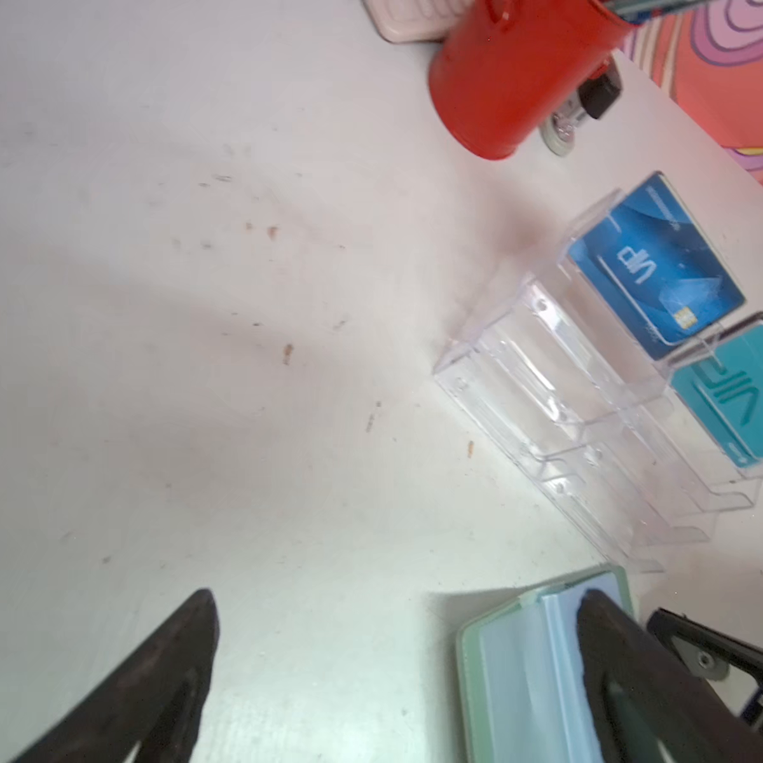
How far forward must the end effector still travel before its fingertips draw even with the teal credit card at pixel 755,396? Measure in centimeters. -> around 15.8 cm
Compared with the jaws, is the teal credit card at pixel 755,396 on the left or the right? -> right
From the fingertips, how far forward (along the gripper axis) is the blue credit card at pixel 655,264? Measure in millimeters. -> around 174 mm
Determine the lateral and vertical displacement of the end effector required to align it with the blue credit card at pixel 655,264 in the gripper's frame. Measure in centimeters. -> right by 14.5 cm / up by 3.3 cm
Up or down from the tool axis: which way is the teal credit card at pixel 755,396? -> down
